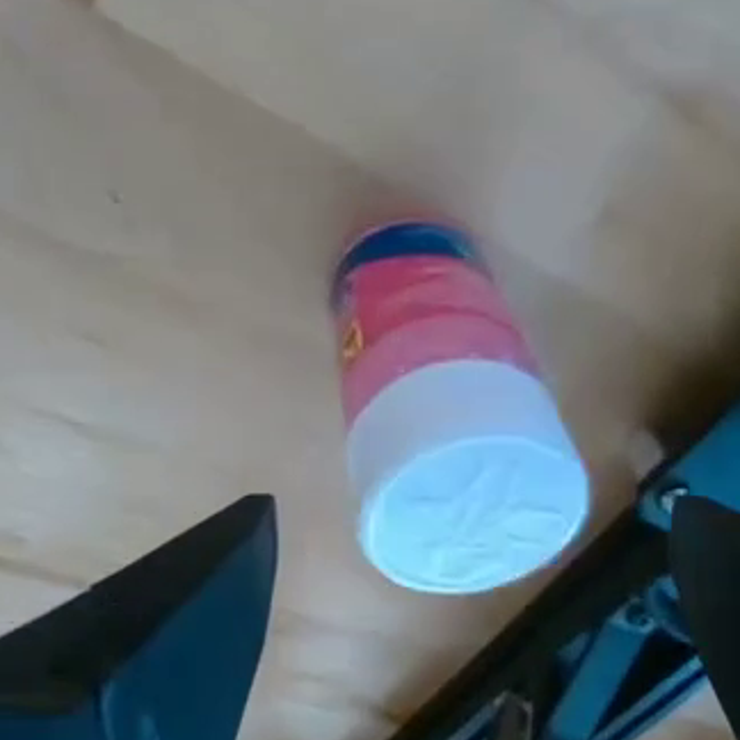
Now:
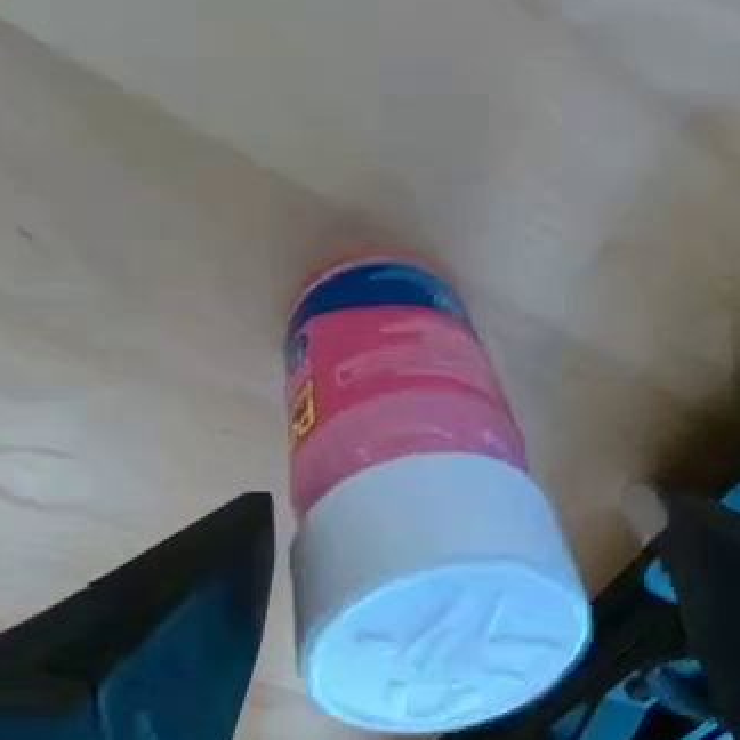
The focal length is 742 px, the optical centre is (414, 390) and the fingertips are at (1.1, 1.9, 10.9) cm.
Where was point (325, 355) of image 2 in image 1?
[369, 294]
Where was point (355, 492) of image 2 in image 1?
[395, 395]
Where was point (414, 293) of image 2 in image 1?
[442, 245]
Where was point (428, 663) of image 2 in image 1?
[459, 524]
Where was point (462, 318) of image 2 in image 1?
[481, 267]
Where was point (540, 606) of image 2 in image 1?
[547, 475]
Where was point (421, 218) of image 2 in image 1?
[444, 184]
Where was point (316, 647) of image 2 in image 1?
[369, 510]
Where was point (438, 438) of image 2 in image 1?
[462, 351]
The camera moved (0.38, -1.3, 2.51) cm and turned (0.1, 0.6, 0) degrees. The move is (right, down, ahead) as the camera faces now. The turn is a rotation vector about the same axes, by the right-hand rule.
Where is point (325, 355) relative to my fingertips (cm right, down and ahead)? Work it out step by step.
Same point in image 1: (369, 294)
Lens distortion: small
With the camera's turn undone = (369, 294) rotated by (-0.1, -0.6, 0) degrees = (361, 295)
Parallax in y = 295 − 355 = -60 px
Pixels from centre = 295 − 390 = -95 px
Depth = (focal length × move down − pixels from centre × move ahead) / parallax = (742 × (-1.3) − (-95) × 2.51) / (-60) = (-964.6 − (-238.45)) / (-60) = -726.15 / (-60) = 12.1 cm
Right of the camera = (x − centre x) × depth / focal length = (325 − 414) × 12.1 / 742 = -1.5 cm
Down from the camera = (y − centre y) × depth / focal length = (355 − 390) × 12.1 / 742 = -0.6 cm
From the fingertips = (right, down, depth) − fingertips = (-1.5, -0.6, 12.1) − (1.1, 1.9, 10.9) = (-2.6, -2.5, 1.2) cm
If I closed now, would that point be between the fingertips? no
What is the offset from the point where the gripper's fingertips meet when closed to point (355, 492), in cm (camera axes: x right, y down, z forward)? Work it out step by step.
Same point in image 1: (395, 395)
Lens distortion: small
With the camera's turn undone = (395, 395) rotated by (-0.1, -0.6, 0) degrees = (387, 396)
Parallax in y = 396 − 492 = -96 px
Pixels from centre = 396 − 390 = 6 px
Depth = (focal length × move down − pixels from centre × move ahead) / parallax = (742 × (-1.3) − 6 × 2.51) / (-96) = (-964.6 − 15.06) / (-96) = -979.66 / (-96) = 10.2 cm
Right of the camera = (x − centre x) × depth / focal length = (355 − 414) × 10.2 / 742 = -0.8 cm
Down from the camera = (y − centre y) × depth / focal length = (492 − 390) × 10.2 / 742 = 1.4 cm
From the fingertips = (right, down, depth) − fingertips = (-0.8, 1.4, 10.2) − (1.1, 1.9, 10.9) = (-1.9, -0.5, -0.7) cm
If I closed now, would that point be between the fingertips? yes
